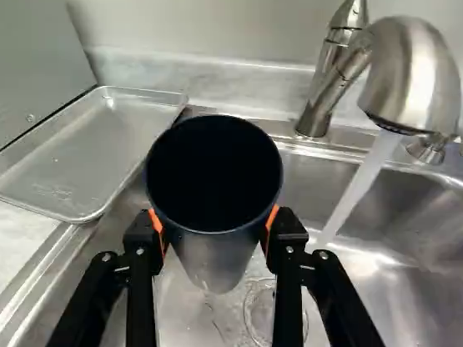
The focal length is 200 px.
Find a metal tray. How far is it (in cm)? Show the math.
Location: (65, 170)
Opposite edges: (17, 205), (182, 94)
Size in the image = √((182 - 17)² + (205 - 94)²) = 199 px
Actual size ≈ 33.3 cm
Depth = focal length · actual size / size in the image = 200 · 33.3 / 199 = 33.5 cm
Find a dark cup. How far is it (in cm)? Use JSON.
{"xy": [215, 168], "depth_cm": 15.7}
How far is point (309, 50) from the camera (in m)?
0.367
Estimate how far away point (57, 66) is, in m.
0.367
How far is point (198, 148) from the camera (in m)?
0.144
